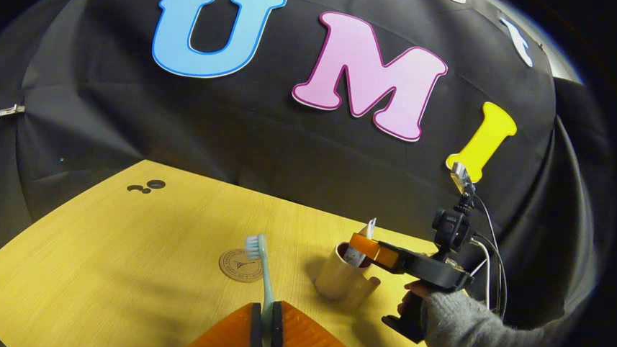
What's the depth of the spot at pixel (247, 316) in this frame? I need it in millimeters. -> Approximately 99 mm
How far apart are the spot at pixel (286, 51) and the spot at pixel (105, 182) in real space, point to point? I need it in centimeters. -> Approximately 60.4 cm
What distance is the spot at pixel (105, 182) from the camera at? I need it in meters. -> Approximately 0.447 m
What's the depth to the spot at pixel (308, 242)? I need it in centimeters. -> Approximately 52.0 cm
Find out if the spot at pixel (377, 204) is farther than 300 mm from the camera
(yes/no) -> Yes
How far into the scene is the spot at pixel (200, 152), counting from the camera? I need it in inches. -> Approximately 23.7 in
